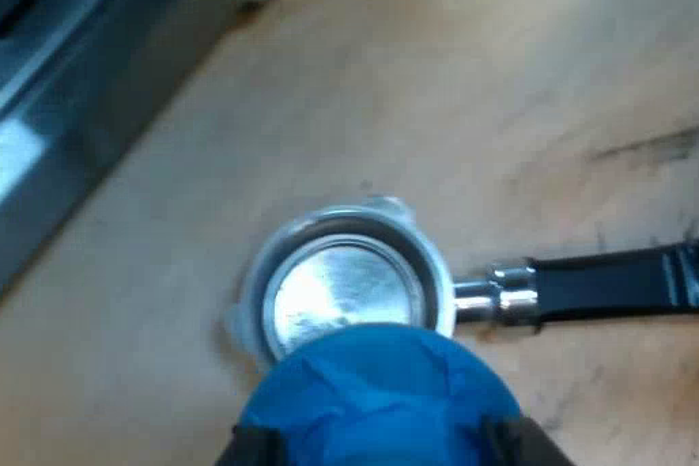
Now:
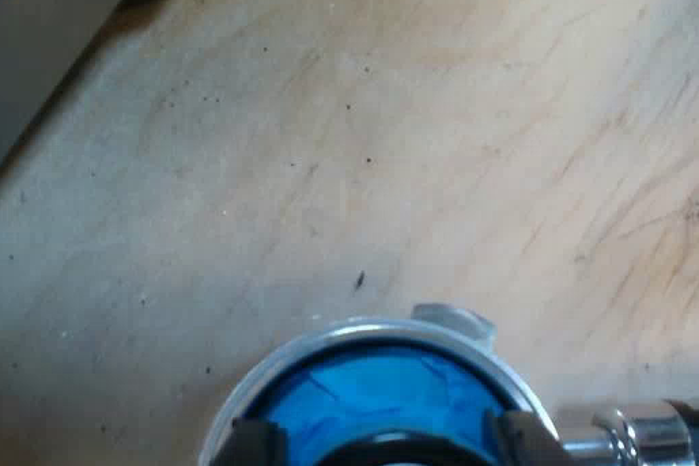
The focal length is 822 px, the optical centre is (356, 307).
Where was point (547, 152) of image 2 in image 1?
[496, 113]
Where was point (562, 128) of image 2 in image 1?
[508, 99]
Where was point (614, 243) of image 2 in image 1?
[535, 172]
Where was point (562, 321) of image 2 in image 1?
[496, 216]
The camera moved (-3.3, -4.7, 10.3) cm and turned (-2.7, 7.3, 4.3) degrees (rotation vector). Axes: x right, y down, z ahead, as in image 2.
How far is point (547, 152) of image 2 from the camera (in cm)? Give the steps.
Match in image 1: (496, 113)
Lens distortion: small
Corrected for the turn = (496, 113) rotated by (2.7, -7.3, -4.3) degrees = (375, 68)
Parallax in x = 375 - 547 = -172 px
Pixels from centre = 375 - 356 = 19 px
Depth = (focal length · move right - pixels from centre · move ahead) / parallax = (822 · (-3.3) - 19 · 10.3) / (-172) = (-2712.6 - 195.7) / (-172) = -2908.3 / (-172) = 16.9 cm
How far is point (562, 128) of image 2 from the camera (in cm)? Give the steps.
Match in image 1: (508, 99)
Lens distortion: small
Corrected for the turn = (508, 99) rotated by (2.7, -7.3, -4.3) degrees = (386, 54)
Parallax in x = 386 - 562 = -176 px
Pixels from centre = 386 - 356 = 30 px
Depth = (focal length · move right - pixels from centre · move ahead) / parallax = (822 · (-3.3) - 30 · 10.3) / (-176) = (-2712.6 - 309) / (-176) = -3021.6 / (-176) = 17.2 cm
